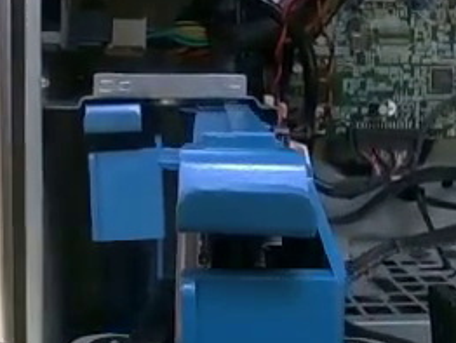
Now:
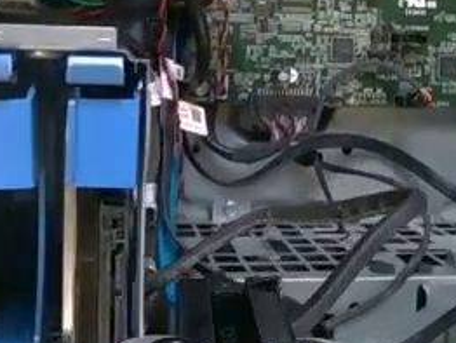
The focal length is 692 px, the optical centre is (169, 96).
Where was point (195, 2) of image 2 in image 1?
[305, 39]
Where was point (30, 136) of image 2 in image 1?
[160, 185]
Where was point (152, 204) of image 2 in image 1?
hidden
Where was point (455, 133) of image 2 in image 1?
out of view
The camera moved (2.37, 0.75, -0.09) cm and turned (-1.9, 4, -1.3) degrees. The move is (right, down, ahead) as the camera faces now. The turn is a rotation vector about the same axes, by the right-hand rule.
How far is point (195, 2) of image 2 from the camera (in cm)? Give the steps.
Match in image 1: (305, 39)
Lens distortion: small
Corrected for the turn = (305, 39) rotated by (1.9, -4, 1.3) degrees = (257, 19)
Shift in x = 257 - 195 = 62 px
Pixels from centre = 257 - 169 = 88 px
Depth = (focal length × move right - pixels from centre × move ahead) / shift = (692 × 2.37 - 88 × (-0.09)) / 62 = (1640.04 - (-7.92)) / 62 = 1647.96 / 62 = 26.6 cm
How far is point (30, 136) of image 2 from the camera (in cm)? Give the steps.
Match in image 1: (160, 185)
Lens distortion: small
Corrected for the turn = (160, 185) rotated by (1.9, -4, 1.3) degrees = (110, 161)
Shift in x = 110 - 30 = 80 px
Pixels from centre = 110 - 169 = -59 px
Depth = (focal length × move right - pixels from centre × move ahead) / shift = (692 × 2.37 - (-59) × (-0.09)) / 80 = (1640.04 - 5.31) / 80 = 1634.73 / 80 = 20.4 cm
